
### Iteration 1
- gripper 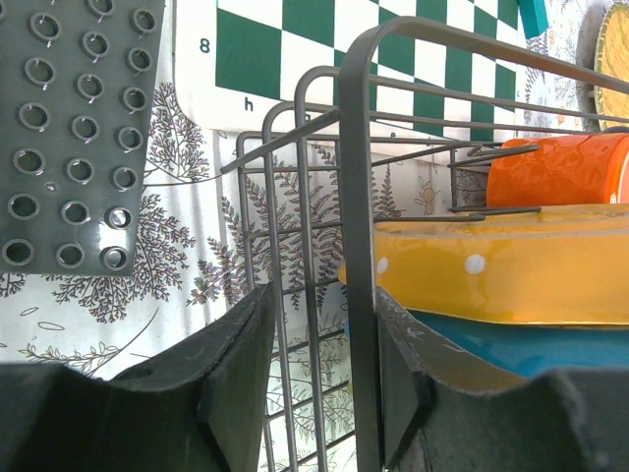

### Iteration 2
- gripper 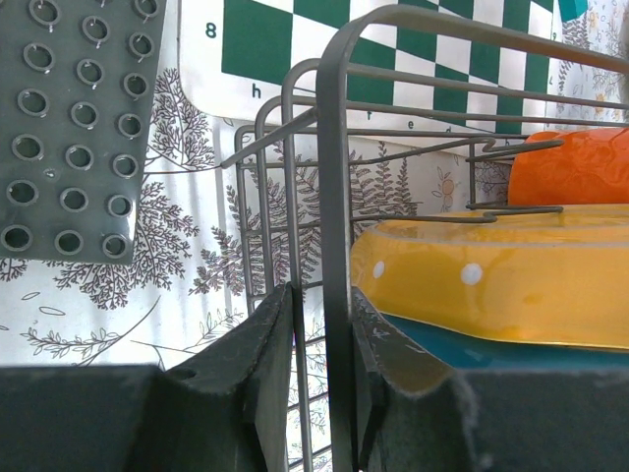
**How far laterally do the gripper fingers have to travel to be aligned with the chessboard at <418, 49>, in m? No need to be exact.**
0.06 right

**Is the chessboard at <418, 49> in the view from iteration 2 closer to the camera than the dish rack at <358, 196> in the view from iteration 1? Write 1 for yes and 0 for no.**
0

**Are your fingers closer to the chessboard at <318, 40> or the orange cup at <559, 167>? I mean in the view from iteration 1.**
chessboard

